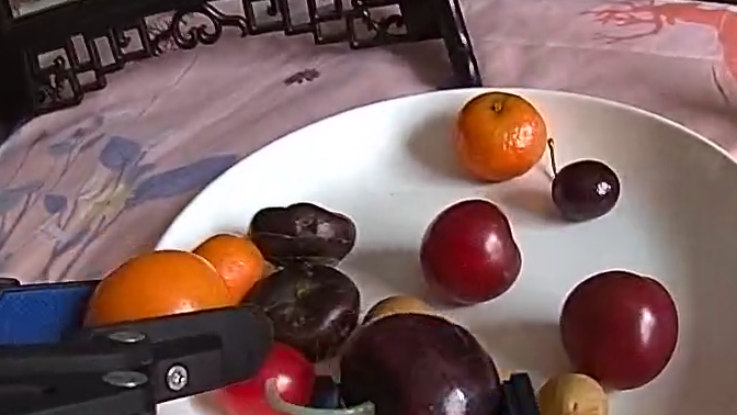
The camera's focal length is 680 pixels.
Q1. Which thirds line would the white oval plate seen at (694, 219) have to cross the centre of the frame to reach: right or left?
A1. Left.

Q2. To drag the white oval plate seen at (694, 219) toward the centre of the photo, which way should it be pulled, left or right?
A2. Left.

